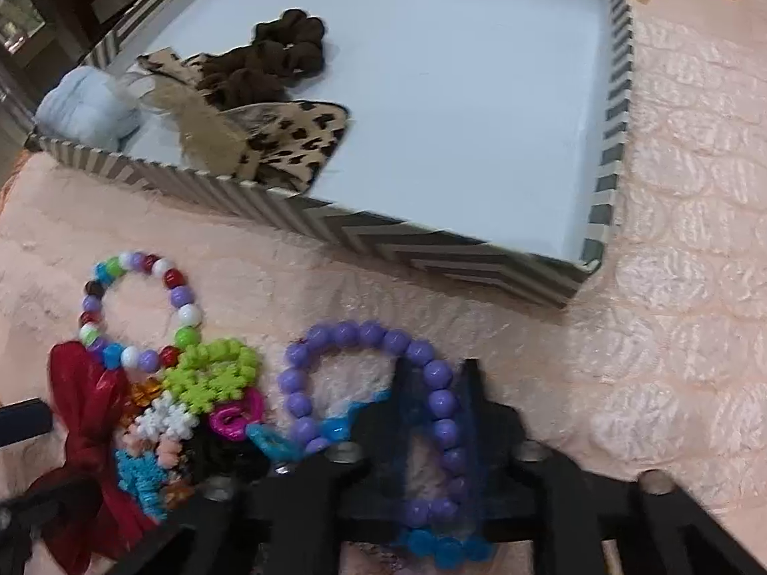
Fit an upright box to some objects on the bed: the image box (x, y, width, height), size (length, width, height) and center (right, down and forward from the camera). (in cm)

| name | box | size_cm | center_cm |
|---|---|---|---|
| multicolored bead bracelet | [115, 339, 149, 182] | [7.7, 4.4, 2.0] | [-7.4, 4.7, 12.9] |

